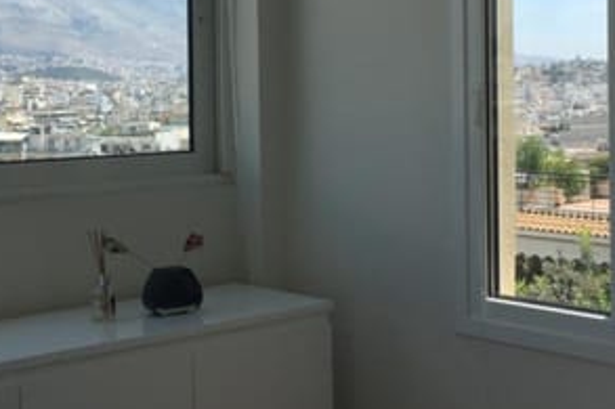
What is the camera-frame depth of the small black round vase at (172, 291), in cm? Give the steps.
Edges: (141, 291), (203, 290)
True size across the view ≈ 16.6 cm
Apparent size = √((203 − 141)² + (291 − 290)²) = 62 px
Focal length ≈ 1160 px
Depth = focal length × true size ÷ apparent size = 1160 × 16.6 ÷ 62 = 310.6 cm
